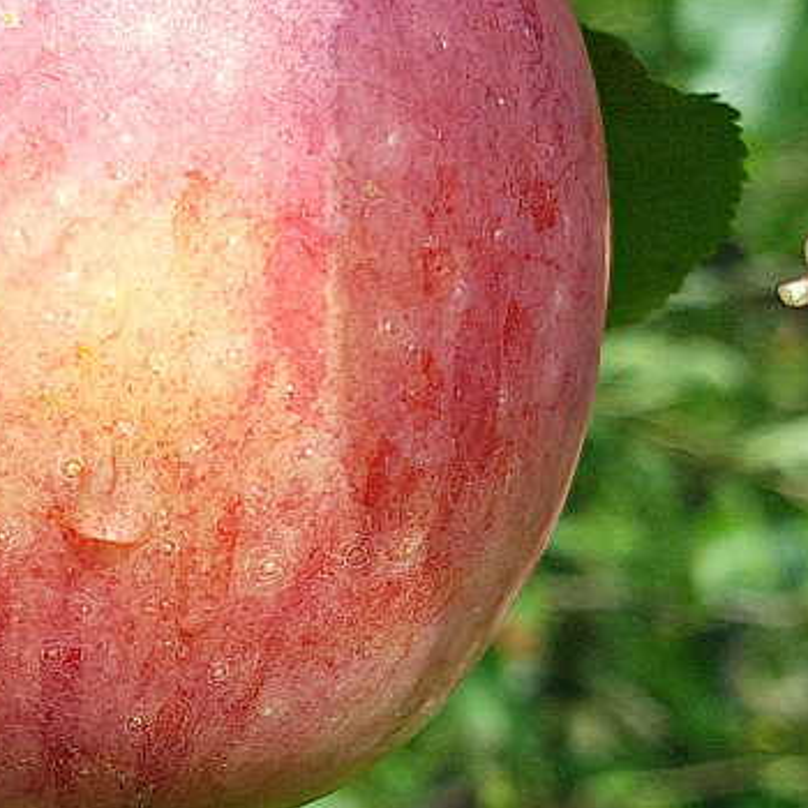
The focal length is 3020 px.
Operator: Estimate how far from the lens the red apple at column 26, row 280 is. In centimetres, please. Answer in JSON.
Robot: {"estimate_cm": 19.4}
Operator: Give me the range from the camera to the green leaf at column 661, row 178. In centimetres, please. Answer in JSON.
Robot: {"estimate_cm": 23.9}
Operator: Not the pixel distance, the real one: how far is pixel column 557, row 340 from the green leaf at column 661, row 178? In centimetres, please. Answer in JSON.
Robot: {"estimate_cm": 3.2}
Operator: Work out how far pixel column 395, row 666 is from the red apple at column 26, row 280. In centimetres, please. Answer in JSON.
Robot: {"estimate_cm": 4.0}
Operator: Please compute the straight-line distance between pixel column 335, row 192 and pixel column 282, row 21. In centimetres, please. Answer in JSON.
Robot: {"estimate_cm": 1.2}
